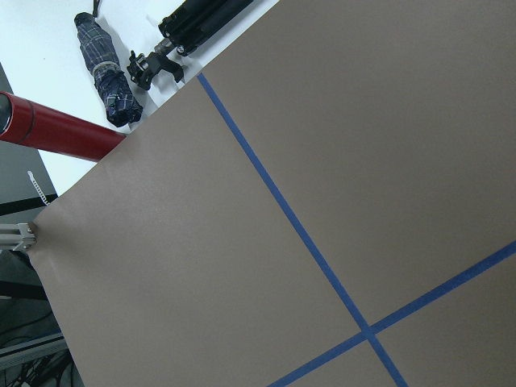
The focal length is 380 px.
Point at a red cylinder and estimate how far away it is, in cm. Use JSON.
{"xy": [56, 133], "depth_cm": 54.8}
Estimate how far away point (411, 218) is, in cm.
41.4
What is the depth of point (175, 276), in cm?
51.7
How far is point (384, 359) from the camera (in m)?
0.411
